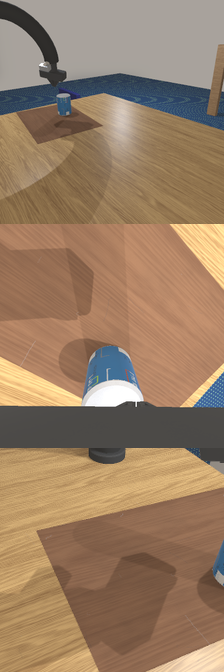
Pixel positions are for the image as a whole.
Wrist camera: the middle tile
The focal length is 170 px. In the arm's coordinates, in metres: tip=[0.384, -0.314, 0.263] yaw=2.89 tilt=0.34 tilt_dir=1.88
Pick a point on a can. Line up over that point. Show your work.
Can: pixel (110, 379)
Where the gripper would land: (117, 333)
Offset right in the picture ≈ -0.017 m
Offset up in the picture ≈ -0.019 m
Picture right, in the arm's axes = (cos(yaw), sin(yaw)) = (cos(2.89), sin(2.89)) = (-0.969, 0.249)
Picture up, in the arm's axes = (-sin(yaw), cos(yaw)) = (-0.249, -0.969)
Move = offset right × picture right + offset up × picture up = -0.017 × (-0.969, 0.249) + (-0.019) × (-0.249, -0.969) = (0.021, 0.014) m
Goal = tip + move = (0.384, -0.314) + (0.021, 0.014) = (0.405, -0.300) m
Distance to move = √(0.021² + 0.014²) = 0.025 m
Lined up before moving (within 0.02 m)? 0.025 ≥ 0.02, so no
